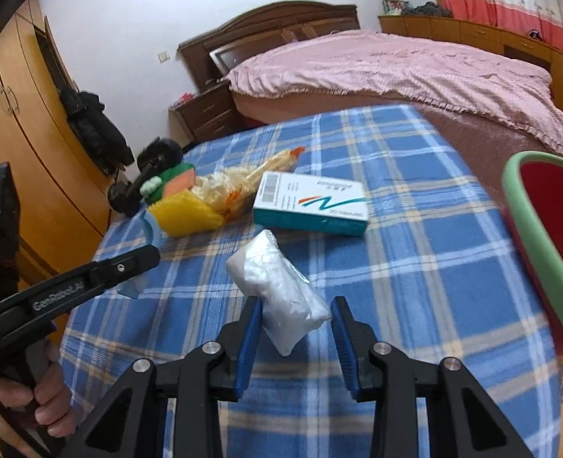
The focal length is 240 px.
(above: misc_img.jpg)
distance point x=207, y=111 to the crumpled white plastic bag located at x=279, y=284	177.8 cm.
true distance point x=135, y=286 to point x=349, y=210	17.6 cm.
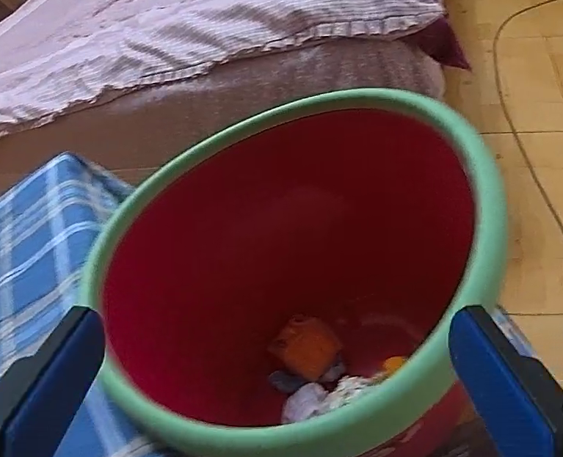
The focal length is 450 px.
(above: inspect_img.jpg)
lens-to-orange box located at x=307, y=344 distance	41.5 cm.
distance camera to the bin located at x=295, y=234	36.7 cm.
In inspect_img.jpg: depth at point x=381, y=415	16.2 cm.
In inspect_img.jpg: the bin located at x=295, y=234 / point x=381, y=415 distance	21.8 cm.
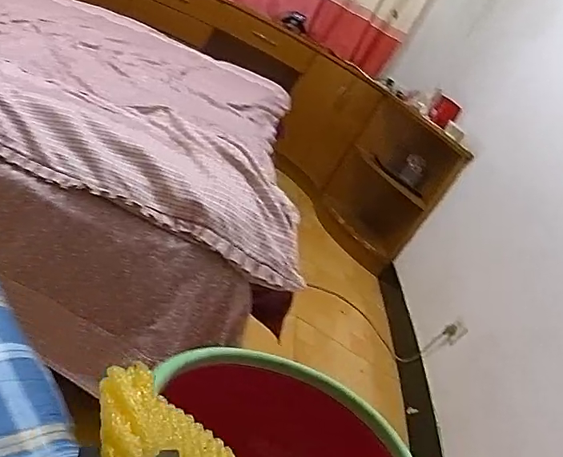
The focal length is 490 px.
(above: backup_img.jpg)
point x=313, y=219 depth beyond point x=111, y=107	176.5 cm.
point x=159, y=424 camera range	12.0 cm.
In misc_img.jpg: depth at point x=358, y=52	119.0 cm.
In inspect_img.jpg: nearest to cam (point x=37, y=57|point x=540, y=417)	Point x=540, y=417.
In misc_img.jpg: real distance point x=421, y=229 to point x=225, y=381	17.6 cm.
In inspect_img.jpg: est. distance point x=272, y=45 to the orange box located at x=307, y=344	46.2 cm.
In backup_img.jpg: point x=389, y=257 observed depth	248.5 cm.
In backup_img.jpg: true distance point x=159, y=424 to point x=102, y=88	100.5 cm.
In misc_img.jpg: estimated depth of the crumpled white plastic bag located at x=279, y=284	11.4 cm.
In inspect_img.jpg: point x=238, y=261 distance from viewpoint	36.5 cm.
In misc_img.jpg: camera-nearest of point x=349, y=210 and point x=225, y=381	Point x=225, y=381.
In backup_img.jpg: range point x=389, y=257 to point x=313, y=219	44.7 cm.
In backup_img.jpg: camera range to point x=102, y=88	99.4 cm.
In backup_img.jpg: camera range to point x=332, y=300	199.5 cm.
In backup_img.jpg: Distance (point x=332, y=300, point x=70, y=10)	155.7 cm.
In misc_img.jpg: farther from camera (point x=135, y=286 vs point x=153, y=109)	Point x=153, y=109.
